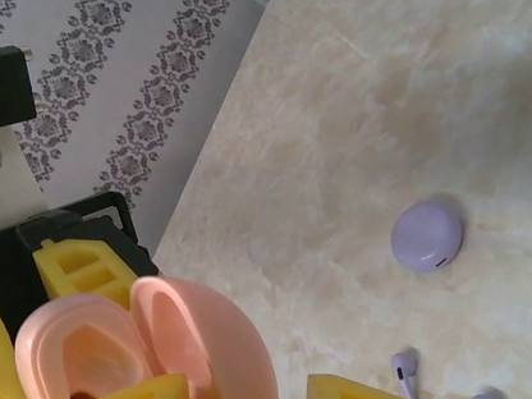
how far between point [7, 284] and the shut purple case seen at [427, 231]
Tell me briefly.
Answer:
26.1 cm or so.
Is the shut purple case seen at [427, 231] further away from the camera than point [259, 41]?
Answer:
No.
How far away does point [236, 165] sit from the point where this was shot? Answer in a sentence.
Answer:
I'd say 63.9 cm.
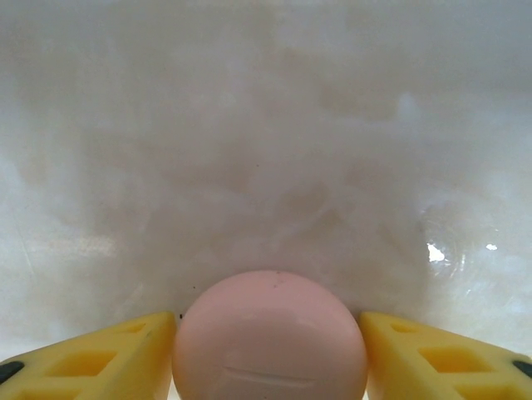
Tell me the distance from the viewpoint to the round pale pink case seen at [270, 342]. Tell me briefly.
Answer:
About 7.4 cm.
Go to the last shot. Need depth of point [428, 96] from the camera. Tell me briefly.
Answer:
Around 7.2 cm.
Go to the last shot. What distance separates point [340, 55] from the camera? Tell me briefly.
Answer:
Approximately 7.1 cm.
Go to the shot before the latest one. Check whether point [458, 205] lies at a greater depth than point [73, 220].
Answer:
Yes.
